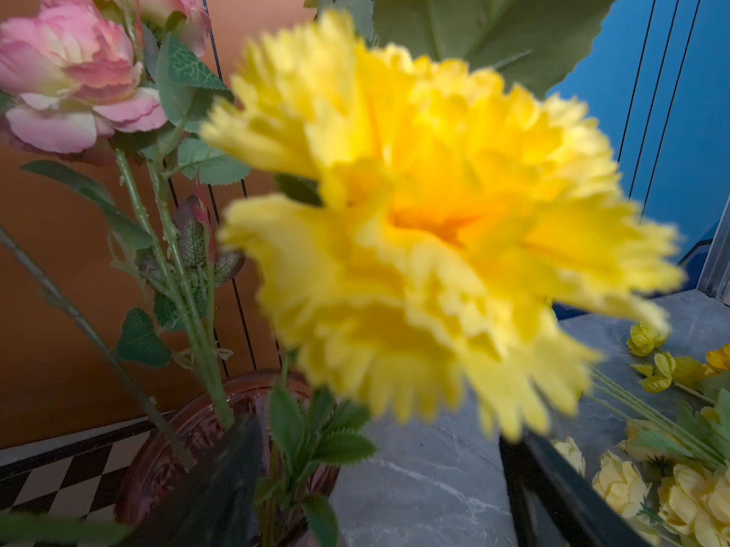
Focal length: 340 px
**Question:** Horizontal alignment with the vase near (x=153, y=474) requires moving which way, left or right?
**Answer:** left

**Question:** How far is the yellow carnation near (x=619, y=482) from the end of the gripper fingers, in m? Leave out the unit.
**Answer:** 0.330

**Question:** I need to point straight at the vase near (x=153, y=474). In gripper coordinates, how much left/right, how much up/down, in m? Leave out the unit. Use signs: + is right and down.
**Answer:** [-0.105, 0.072]

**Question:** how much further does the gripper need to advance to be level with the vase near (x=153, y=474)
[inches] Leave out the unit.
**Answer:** 1.2

